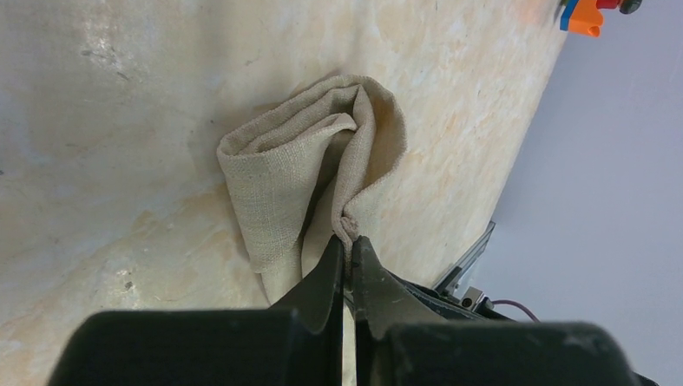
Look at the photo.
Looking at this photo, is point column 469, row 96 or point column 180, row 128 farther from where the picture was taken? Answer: Point column 469, row 96.
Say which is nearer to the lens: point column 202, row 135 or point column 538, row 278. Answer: Point column 202, row 135.
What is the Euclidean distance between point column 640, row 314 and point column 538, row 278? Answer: Around 18.4 centimeters.
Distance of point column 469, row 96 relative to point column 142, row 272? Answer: Around 30.7 centimeters.
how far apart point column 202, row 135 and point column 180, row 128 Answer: Around 0.9 centimeters.
